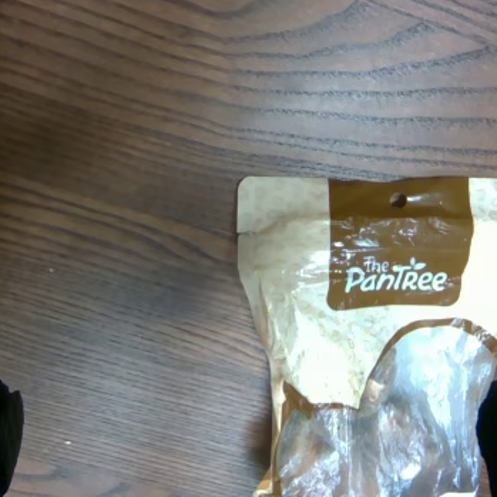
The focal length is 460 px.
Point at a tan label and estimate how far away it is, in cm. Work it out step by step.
Location: (400, 221)
Edge pixels: (398, 181), (401, 303)
Span in pixels = √((401 - 398)² + (303 - 181)²) = 122 px
Real span ≈ 5.9 cm
Depth = focal length × real span / span in pixels = 460 × 5.9 / 122 = 22.2 cm
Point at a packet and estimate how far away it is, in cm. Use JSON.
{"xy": [392, 268], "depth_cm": 21.8}
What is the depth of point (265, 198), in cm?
22.4
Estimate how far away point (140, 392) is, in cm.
25.7
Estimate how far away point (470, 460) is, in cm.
24.1
